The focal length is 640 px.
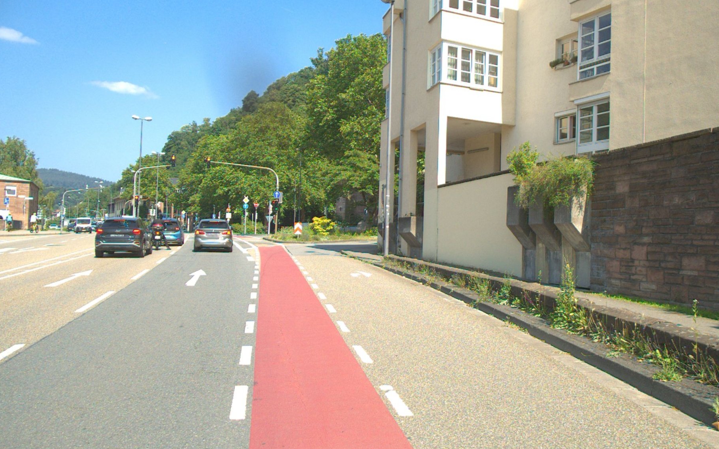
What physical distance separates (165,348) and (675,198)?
936cm

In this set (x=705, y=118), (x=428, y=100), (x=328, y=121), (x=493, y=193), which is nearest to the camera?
(x=705, y=118)

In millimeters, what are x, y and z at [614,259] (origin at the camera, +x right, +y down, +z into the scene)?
(5470, 717, 13616)

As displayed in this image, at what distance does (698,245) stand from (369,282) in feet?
26.1

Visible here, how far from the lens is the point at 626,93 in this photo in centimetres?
1978

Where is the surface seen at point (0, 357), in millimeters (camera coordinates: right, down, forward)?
(-4105, 1449, 7420)

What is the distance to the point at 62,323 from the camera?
977 centimetres

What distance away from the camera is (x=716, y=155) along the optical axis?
10.9 meters

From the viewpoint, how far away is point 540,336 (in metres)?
8.92

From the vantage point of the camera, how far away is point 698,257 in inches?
442

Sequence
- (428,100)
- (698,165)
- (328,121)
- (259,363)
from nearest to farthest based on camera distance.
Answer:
(259,363) < (698,165) < (428,100) < (328,121)

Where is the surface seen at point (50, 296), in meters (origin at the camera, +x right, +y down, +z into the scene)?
(-6.35, 1.40, 13.30)

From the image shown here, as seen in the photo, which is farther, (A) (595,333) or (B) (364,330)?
(B) (364,330)

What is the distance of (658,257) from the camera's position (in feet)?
40.3

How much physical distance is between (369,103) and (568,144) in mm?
46397

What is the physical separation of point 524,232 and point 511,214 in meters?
0.61

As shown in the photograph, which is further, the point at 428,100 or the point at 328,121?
the point at 328,121

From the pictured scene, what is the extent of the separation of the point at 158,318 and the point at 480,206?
492 inches

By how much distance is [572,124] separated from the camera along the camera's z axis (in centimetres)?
2353

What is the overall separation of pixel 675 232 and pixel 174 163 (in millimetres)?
45936

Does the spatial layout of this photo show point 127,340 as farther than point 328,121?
No

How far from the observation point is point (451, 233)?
22.9m

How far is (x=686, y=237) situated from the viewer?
1157cm
